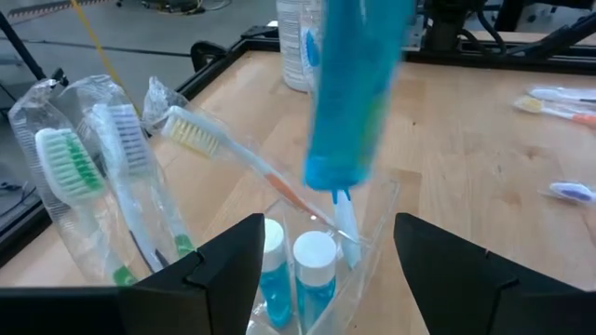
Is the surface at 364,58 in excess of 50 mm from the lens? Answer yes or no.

yes

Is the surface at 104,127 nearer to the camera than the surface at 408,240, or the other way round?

the surface at 408,240

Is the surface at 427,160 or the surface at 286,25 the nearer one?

the surface at 427,160

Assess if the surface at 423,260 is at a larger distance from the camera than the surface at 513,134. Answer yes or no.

no

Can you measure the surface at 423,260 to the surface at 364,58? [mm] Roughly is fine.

58 mm

